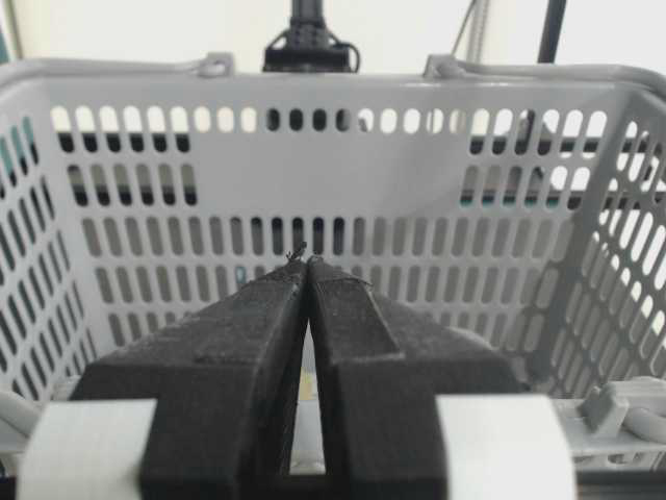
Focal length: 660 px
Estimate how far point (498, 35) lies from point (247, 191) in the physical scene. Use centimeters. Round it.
~73 cm

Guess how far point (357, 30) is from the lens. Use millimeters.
~999 mm

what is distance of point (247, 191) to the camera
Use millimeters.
~438 mm

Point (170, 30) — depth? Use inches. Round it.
~40 in

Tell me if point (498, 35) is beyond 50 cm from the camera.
yes

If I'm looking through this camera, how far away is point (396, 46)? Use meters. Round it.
~1.01 m

